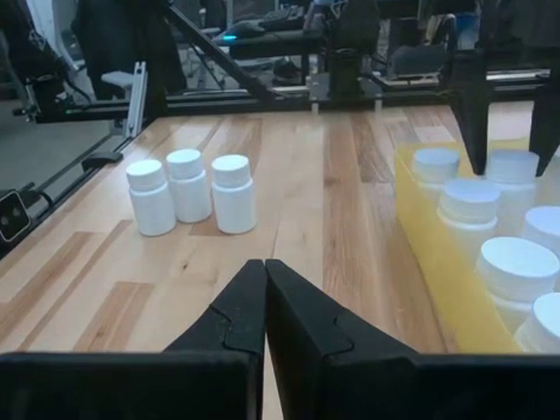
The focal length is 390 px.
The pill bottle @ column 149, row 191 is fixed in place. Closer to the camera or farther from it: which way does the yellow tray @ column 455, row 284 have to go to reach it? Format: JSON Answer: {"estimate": "farther"}
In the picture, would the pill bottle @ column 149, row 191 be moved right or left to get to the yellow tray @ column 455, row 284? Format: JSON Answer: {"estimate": "right"}
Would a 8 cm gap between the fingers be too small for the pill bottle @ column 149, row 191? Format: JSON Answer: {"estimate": false}
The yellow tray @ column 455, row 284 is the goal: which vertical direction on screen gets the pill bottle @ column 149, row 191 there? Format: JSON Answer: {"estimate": "down"}
